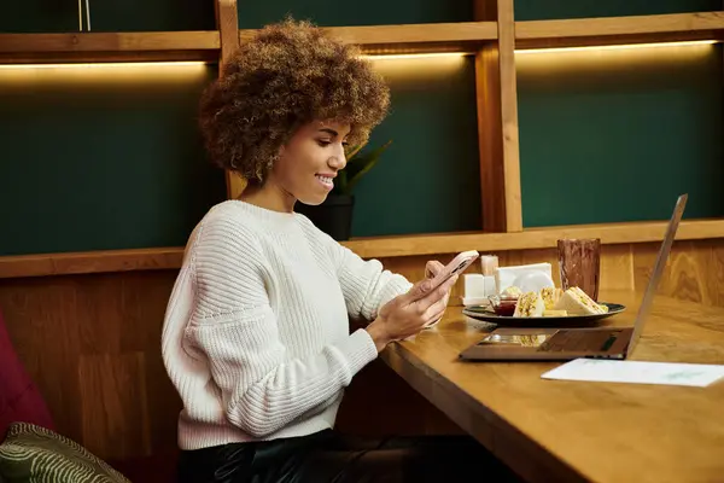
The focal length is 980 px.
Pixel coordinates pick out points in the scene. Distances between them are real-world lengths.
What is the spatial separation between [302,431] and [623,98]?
1.79m

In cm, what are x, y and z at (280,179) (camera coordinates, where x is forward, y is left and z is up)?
(212, 18, 13)

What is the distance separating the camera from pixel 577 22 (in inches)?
111

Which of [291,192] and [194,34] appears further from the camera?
[194,34]

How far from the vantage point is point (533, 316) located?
201 cm

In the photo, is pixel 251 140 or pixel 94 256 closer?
pixel 251 140

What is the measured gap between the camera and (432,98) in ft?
10.2

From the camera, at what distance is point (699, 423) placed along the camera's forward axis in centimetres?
111

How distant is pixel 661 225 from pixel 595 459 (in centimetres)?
197

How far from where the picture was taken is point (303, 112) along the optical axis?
81.5 inches

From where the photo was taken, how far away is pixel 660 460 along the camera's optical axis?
0.96 m

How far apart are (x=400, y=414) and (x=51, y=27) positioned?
153cm

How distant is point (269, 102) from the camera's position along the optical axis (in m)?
2.05

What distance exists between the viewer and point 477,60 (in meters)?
3.07

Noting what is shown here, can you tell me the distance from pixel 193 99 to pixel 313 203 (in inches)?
37.7

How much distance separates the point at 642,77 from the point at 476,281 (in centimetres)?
114

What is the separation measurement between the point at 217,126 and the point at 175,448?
103 centimetres

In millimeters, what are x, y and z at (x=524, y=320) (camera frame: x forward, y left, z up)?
(2023, -334, -162)

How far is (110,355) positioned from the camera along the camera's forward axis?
2.69 m

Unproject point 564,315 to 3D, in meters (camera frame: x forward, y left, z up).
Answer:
(1.99, -0.41, -0.15)

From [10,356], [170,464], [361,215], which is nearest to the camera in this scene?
[10,356]

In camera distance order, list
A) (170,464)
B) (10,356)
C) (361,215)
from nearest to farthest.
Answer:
(10,356), (170,464), (361,215)
